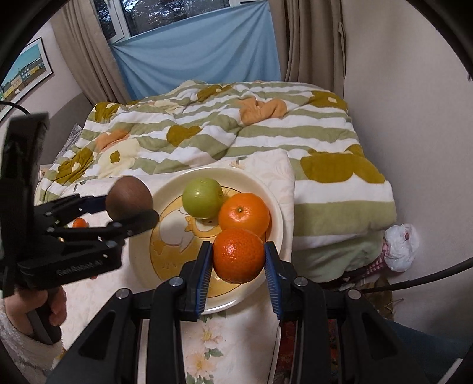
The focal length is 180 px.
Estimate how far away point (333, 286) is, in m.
0.591
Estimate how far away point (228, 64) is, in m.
1.085
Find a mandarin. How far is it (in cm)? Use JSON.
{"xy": [239, 251], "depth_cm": 10.4}
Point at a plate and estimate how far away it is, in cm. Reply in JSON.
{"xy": [160, 251], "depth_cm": 22.9}
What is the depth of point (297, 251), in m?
0.425
